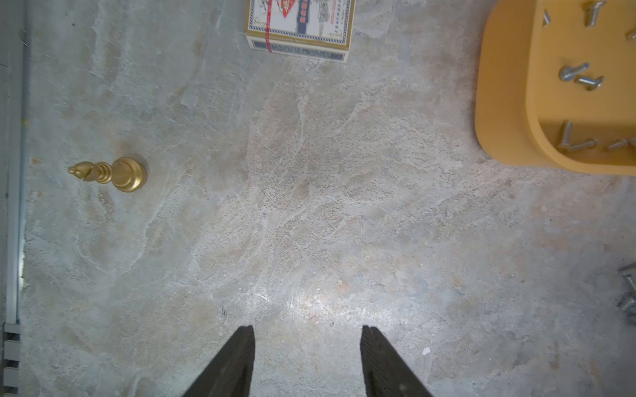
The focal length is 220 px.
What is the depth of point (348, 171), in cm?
20.8
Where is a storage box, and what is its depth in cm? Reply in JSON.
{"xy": [308, 28], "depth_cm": 18.0}
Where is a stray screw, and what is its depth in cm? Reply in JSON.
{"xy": [566, 130], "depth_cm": 20.1}
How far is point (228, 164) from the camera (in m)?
0.206
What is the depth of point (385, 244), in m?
0.214
